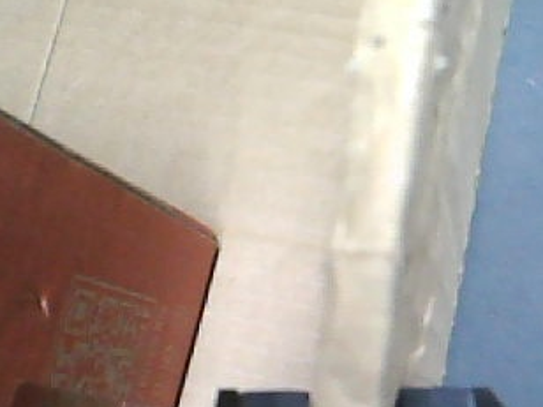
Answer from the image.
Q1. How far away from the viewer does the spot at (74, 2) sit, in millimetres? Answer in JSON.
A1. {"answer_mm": 318}

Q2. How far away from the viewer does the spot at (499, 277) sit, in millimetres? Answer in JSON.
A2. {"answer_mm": 503}

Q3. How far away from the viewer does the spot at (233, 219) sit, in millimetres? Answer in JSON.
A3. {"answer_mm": 289}

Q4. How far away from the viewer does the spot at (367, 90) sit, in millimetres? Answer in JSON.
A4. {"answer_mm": 91}

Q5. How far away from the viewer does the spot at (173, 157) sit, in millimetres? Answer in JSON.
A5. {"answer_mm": 295}

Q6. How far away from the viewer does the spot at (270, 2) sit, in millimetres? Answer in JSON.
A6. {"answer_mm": 306}

